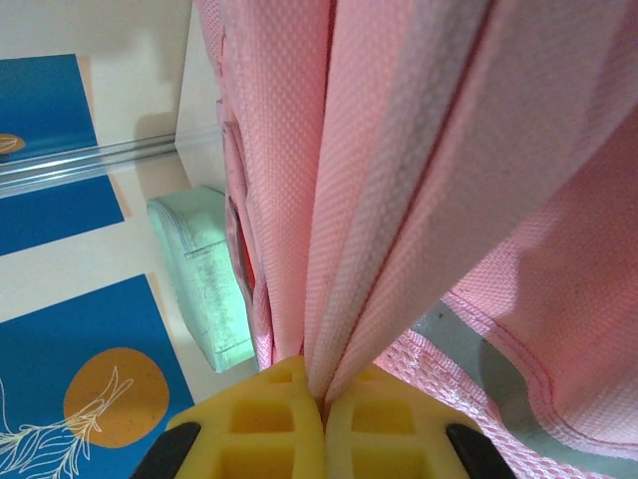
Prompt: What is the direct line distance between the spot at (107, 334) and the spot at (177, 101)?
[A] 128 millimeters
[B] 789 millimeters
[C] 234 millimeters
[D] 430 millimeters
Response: D

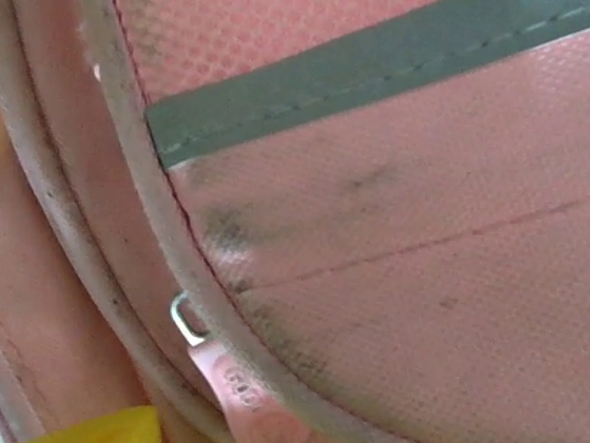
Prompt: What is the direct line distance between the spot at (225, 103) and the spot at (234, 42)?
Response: 8 millimeters.

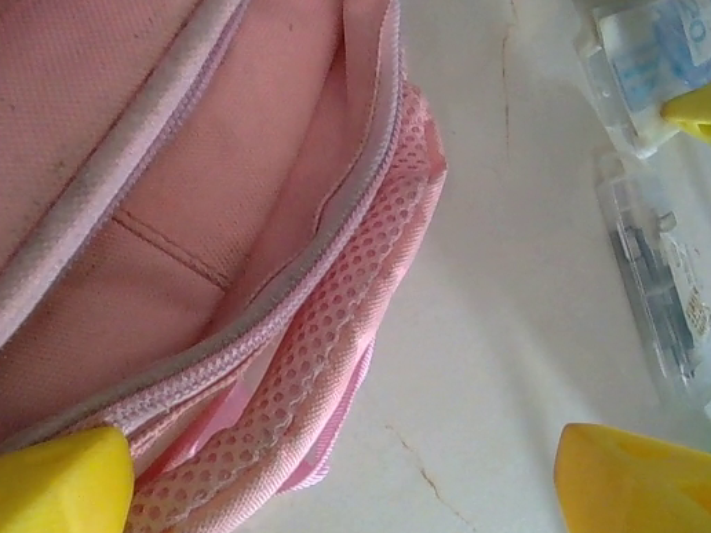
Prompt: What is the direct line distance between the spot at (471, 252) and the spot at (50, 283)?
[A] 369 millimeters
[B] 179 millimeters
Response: B

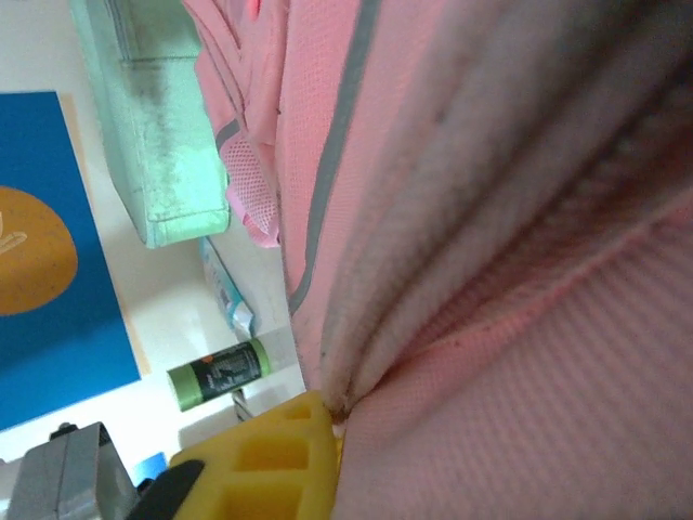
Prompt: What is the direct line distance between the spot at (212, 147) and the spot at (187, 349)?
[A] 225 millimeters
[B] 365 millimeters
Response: B

